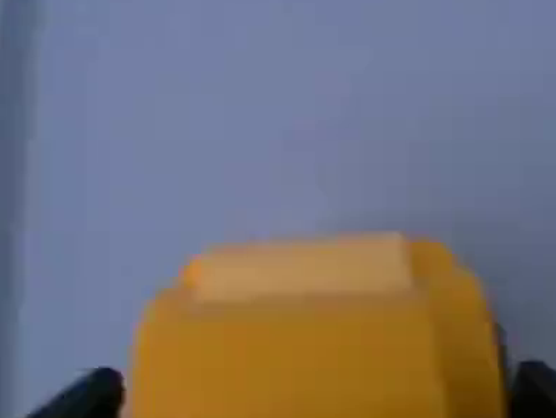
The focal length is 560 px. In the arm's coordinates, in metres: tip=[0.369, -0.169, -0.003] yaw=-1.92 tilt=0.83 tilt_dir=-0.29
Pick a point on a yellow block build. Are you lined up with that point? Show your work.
Yellow block build: at (300, 358)
Where the gripper would land if lowered straight down: (320, 397)
Offset right in the picture ≈ 0.000 m
Offset up in the picture ≈ 0.004 m
Picture right, in the arm's axes = (cos(yaw), sin(yaw)) = (cos(-1.92), sin(-1.92)) = (-0.342, -0.940)
Picture up, in the arm's axes = (-sin(yaw), cos(yaw)) = (0.940, -0.342)
Move = offset right · picture right + offset up · picture up = 0.000 · (-0.342, -0.940) + 0.004 · (0.940, -0.342) = (0.004, -0.001) m
Goal = tip + move = (0.369, -0.169) + (0.004, -0.001) = (0.373, -0.170) m
Length of the move = √(0.004² + (-0.001)²) = 0.004 m
Lined up (within 0.02 m)? 0.004 < 0.02, so yes
